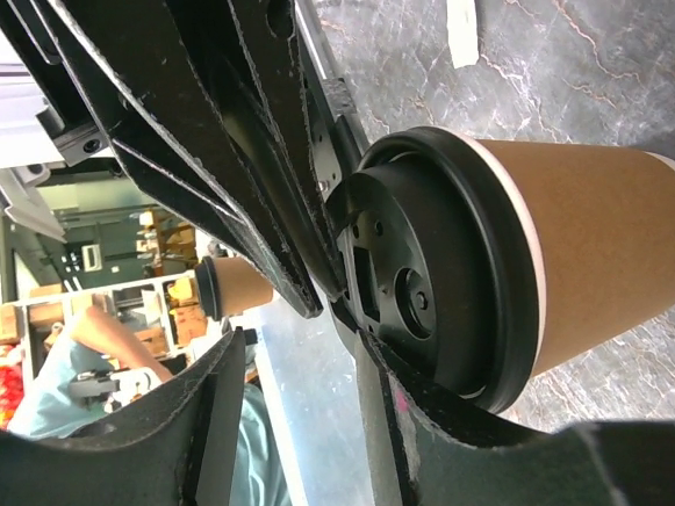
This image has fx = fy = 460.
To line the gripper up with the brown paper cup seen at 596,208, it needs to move 2.9 inches to the right.
